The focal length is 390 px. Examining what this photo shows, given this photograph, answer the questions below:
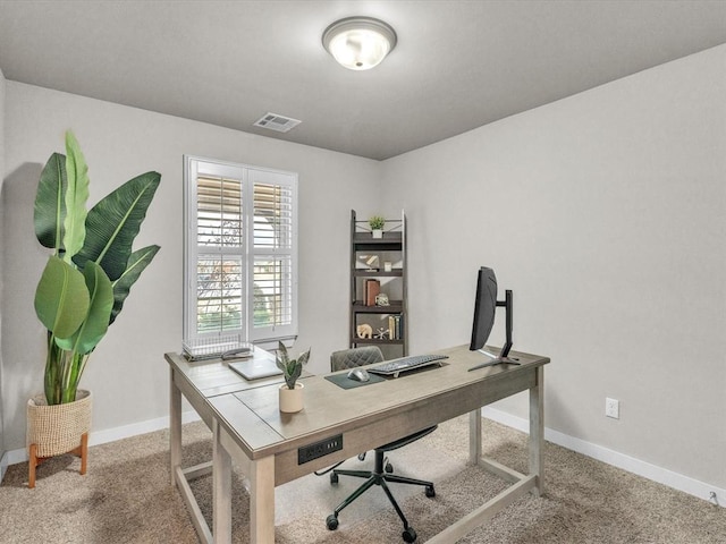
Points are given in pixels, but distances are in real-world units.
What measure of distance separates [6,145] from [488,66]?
3213mm

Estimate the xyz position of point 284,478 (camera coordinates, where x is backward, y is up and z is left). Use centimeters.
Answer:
(-134, -71, 27)

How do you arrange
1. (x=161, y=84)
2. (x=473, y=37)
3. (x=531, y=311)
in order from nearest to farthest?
1. (x=473, y=37)
2. (x=161, y=84)
3. (x=531, y=311)

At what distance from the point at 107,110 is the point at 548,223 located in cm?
349

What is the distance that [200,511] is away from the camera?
2.01 metres

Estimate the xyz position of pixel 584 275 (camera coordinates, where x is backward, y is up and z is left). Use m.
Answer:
(-2.82, -0.03, -1.61)

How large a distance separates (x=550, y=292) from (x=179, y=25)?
9.76ft

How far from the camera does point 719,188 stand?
223cm

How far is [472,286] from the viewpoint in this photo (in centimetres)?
360

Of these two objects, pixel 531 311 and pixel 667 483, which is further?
pixel 531 311

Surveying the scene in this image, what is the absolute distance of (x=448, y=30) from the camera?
6.70 feet

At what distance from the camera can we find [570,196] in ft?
9.52

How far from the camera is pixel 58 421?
2357mm

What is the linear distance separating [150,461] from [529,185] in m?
3.49

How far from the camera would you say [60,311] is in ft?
6.64

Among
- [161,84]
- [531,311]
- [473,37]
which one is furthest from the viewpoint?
[531,311]

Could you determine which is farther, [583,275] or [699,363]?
[583,275]

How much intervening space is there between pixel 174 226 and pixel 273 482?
2.60 metres

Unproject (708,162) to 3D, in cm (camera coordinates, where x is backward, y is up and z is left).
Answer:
(-226, 64, -201)

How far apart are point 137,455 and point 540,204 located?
3539mm

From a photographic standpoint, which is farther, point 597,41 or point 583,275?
point 583,275

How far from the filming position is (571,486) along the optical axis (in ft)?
7.89

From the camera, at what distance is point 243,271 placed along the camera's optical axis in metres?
3.60
